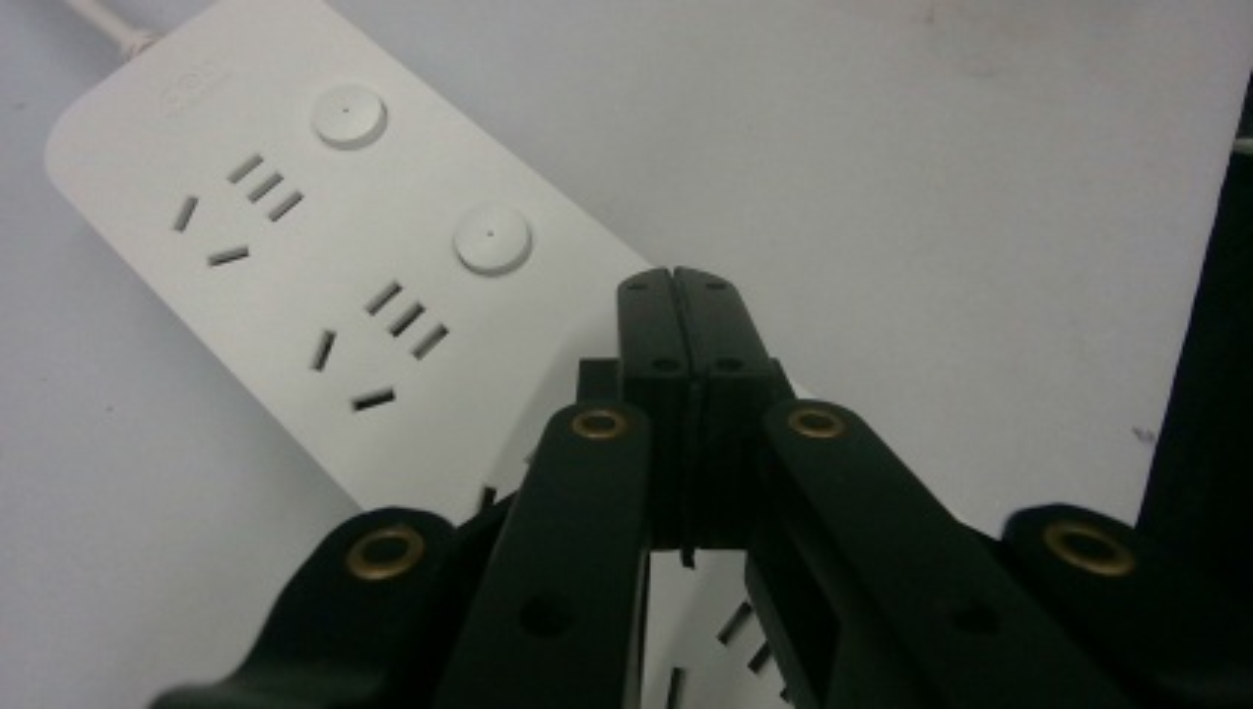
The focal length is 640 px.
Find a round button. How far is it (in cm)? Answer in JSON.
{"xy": [492, 234], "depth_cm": 12.4}
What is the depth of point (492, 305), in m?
0.12
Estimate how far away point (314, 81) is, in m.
0.14
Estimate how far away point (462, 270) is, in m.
0.12
